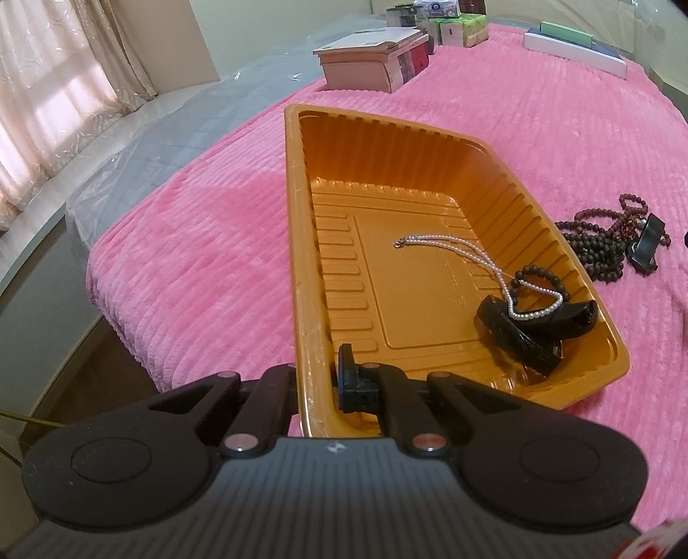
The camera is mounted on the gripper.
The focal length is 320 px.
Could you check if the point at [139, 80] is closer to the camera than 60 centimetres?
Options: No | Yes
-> No
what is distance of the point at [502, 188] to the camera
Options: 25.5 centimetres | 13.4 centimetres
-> 25.5 centimetres
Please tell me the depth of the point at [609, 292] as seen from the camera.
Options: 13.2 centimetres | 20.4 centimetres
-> 20.4 centimetres
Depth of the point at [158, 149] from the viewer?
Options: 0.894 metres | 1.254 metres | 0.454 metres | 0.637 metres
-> 0.637 metres
